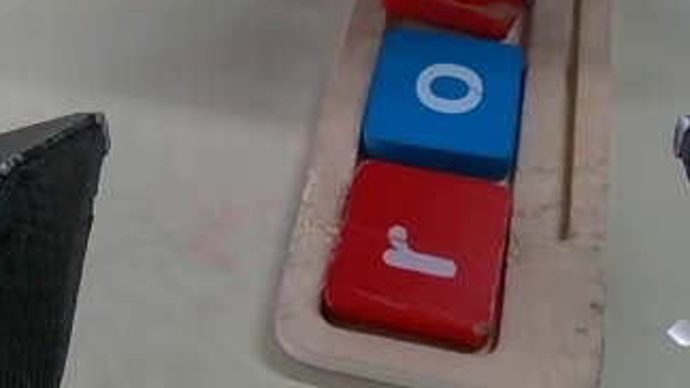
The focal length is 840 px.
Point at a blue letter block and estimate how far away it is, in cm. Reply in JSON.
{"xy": [441, 111], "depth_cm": 17.7}
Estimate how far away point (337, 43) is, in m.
0.20
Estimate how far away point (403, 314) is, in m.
0.15
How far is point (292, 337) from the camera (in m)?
0.16
